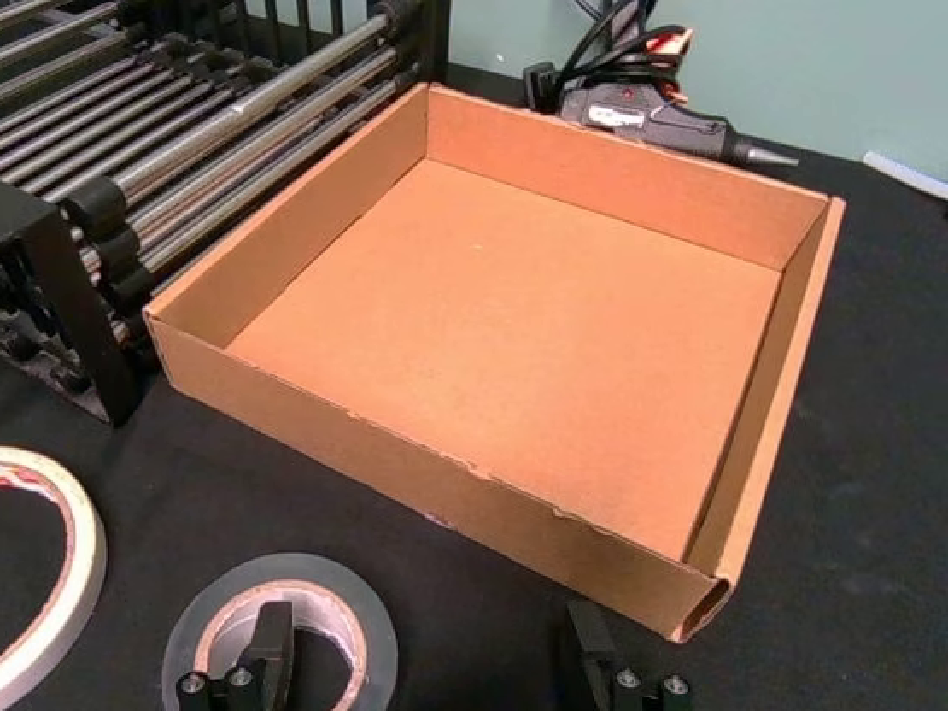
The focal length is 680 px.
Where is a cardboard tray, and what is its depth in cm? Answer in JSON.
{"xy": [528, 323], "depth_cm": 28.2}
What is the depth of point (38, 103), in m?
0.375
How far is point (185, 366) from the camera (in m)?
0.241
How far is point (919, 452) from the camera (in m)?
0.241
